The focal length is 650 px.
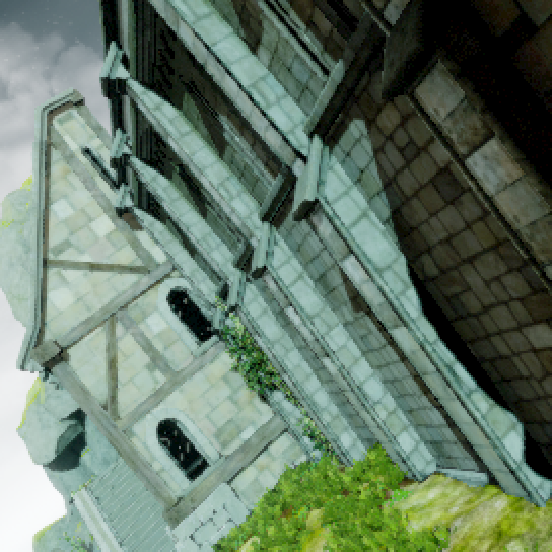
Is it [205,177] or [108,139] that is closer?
[205,177]

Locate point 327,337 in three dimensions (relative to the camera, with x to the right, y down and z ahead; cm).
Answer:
(97, 111, 1182)

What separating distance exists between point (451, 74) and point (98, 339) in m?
15.9

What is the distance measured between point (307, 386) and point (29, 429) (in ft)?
75.6

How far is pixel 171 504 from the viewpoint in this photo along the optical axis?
1844 cm

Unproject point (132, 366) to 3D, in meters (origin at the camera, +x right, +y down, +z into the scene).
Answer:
(-3.99, 2.53, 19.13)

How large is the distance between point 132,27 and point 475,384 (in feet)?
25.3

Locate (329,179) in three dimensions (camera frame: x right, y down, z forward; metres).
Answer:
(0.72, -1.28, 8.46)

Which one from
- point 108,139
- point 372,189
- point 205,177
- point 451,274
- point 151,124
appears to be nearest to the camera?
point 451,274

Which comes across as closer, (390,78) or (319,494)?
(390,78)

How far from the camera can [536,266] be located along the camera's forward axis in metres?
5.39

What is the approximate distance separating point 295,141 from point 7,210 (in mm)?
34484

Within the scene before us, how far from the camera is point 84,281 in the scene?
19417mm

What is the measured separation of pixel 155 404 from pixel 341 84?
1373cm

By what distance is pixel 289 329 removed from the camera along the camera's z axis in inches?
596

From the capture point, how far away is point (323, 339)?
11768mm

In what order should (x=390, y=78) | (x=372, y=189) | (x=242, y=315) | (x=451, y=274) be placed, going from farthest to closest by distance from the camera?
(x=242, y=315) → (x=372, y=189) → (x=451, y=274) → (x=390, y=78)

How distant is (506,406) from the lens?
324 inches

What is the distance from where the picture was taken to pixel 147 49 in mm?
11258

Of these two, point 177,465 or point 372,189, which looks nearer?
point 372,189

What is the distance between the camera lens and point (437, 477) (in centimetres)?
1138

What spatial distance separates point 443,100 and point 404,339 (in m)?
4.09

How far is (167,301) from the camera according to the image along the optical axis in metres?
19.6
